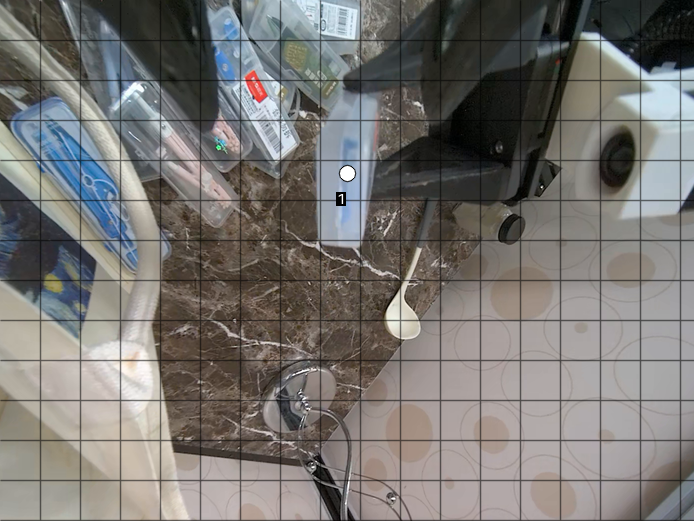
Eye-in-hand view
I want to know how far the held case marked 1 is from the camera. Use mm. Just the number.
114
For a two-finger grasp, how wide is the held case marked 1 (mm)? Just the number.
21
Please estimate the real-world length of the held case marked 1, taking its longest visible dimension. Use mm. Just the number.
62
